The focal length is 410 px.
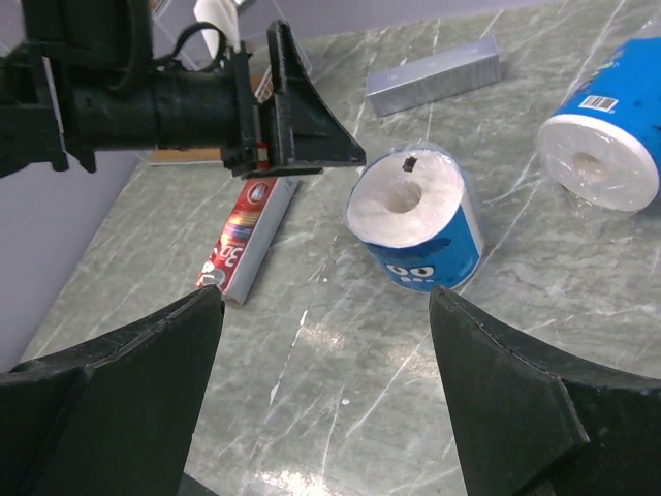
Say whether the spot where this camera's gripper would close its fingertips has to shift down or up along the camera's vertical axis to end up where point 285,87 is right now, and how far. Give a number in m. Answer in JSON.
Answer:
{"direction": "up", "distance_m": 0.129}

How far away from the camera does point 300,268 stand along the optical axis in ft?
1.688

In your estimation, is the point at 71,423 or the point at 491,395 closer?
the point at 71,423

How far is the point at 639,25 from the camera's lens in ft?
1.539

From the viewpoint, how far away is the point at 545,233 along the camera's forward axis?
1.331 feet

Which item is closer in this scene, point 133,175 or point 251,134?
point 251,134

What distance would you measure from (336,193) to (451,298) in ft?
1.417

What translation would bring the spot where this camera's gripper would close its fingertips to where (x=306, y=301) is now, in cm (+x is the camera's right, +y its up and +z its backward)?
(-3.3, -4.8, -33.8)

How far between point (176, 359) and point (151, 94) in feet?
0.736

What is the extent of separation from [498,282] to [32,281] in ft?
2.474

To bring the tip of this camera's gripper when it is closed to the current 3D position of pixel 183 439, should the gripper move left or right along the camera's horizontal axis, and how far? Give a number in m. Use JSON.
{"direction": "left", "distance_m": 0.038}

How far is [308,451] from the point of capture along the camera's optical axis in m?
0.405

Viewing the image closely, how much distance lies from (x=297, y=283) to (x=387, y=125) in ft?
0.827

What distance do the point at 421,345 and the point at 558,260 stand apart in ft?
0.508

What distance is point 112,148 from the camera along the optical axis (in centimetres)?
27.4

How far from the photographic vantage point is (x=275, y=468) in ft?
1.348

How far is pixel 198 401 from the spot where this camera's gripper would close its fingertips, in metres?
0.054

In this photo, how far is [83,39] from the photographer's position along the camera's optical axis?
23.5cm

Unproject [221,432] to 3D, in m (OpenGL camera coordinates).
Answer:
(-0.131, -0.210, -0.455)

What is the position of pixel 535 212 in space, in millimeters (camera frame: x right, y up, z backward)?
(205, 35, -420)

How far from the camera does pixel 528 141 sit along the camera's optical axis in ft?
1.514

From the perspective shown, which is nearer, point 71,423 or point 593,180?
point 71,423

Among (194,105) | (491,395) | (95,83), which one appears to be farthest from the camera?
(194,105)

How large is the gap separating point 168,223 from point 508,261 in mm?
526

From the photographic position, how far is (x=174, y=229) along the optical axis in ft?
2.159

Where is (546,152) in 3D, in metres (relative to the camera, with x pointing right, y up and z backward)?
(0.199, 0.089, -0.385)

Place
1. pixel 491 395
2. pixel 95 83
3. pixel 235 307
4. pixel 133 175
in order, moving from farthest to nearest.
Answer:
pixel 133 175 > pixel 235 307 > pixel 95 83 > pixel 491 395
